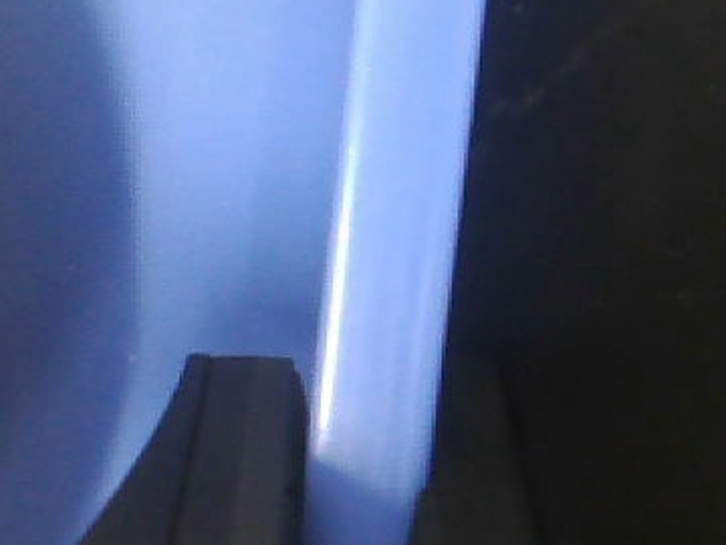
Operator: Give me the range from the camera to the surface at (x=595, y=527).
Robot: approx. 126 millimeters
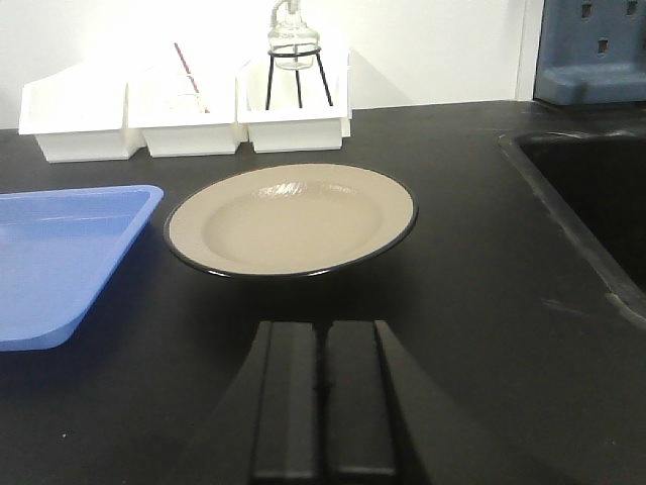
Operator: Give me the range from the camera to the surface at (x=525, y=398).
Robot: approx. 303 millimeters
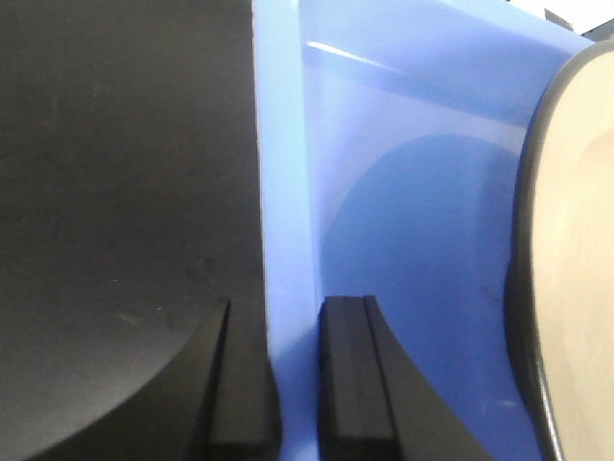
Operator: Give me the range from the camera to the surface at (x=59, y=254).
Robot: approx. 328 millimeters
